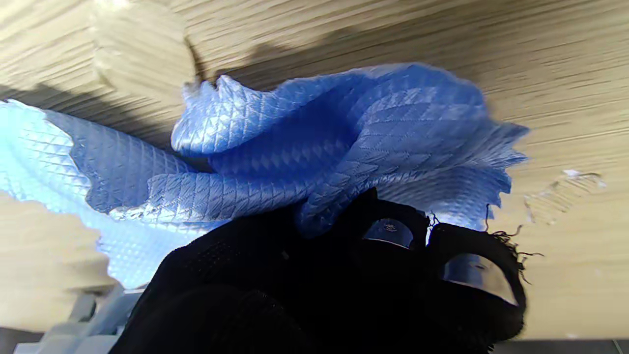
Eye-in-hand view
foreground pick, the spot at 116,319 vs the spot at 132,40: The spot at 132,40
deeper of the spot at 65,260 and the spot at 570,33: The spot at 65,260
camera distance difference the spot at 579,334 vs the spot at 332,55: 31 cm
range to the spot at 278,76: 8 cm
true distance the spot at 332,55 to the spot at 579,334: 55 cm
the spot at 116,319 → the spot at 65,260 length: 7 cm
